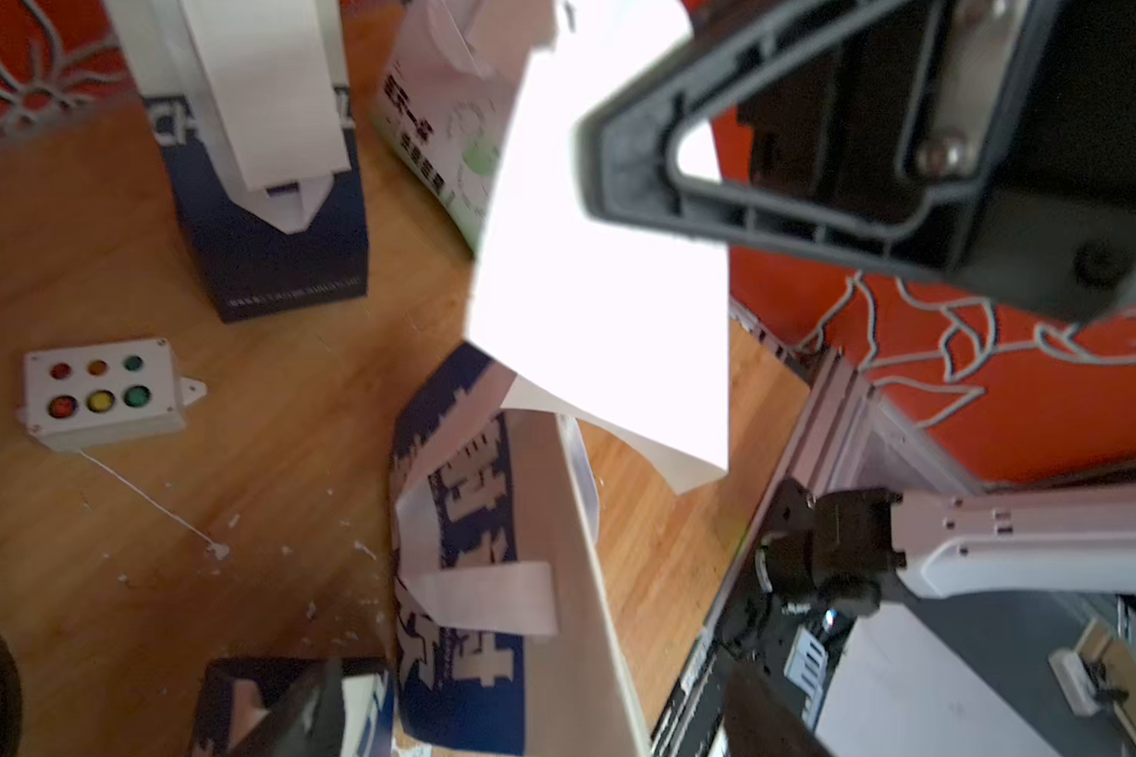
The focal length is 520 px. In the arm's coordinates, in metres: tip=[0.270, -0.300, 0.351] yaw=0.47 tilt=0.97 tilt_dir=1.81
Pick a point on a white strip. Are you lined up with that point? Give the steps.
White strip: pixel (218, 548)
Where the gripper would land, going straight down: (387, 680)
Error right in the picture ≈ -0.130 m
Error up in the picture ≈ 0.080 m
Picture right, in the arm's axes = (cos(yaw), sin(yaw)) = (cos(0.47), sin(0.47)) = (0.892, 0.453)
Picture up, in the arm's axes = (-sin(yaw), cos(yaw)) = (-0.453, 0.892)
Move = error right × picture right + error up × picture up = -0.130 × (0.892, 0.453) + 0.080 × (-0.453, 0.892) = (-0.152, 0.012) m
New position = tip + move = (0.270, -0.300) + (-0.152, 0.012) = (0.118, -0.288) m
Distance to move = √((-0.152)² + 0.012²) = 0.152 m
Lined up (within 0.02 m)? 0.152 ≥ 0.02, so no
